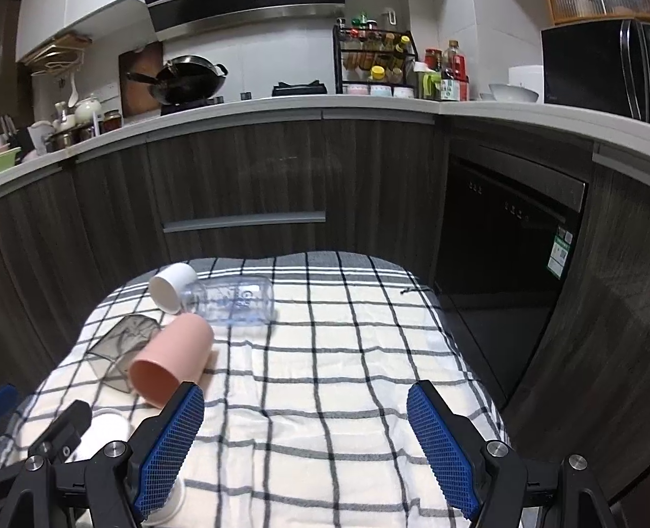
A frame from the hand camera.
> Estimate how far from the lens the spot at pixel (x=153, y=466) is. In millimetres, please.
It's 62 mm away.
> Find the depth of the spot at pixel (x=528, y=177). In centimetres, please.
Roughly 51.1 cm from the viewpoint.
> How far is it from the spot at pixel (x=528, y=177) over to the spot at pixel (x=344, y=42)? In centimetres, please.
Approximately 101.0 cm.
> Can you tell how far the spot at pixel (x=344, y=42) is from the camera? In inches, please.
I'd say 42.8 in.
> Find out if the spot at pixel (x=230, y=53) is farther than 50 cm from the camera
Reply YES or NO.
YES
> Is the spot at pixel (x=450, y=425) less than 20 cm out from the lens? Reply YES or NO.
YES
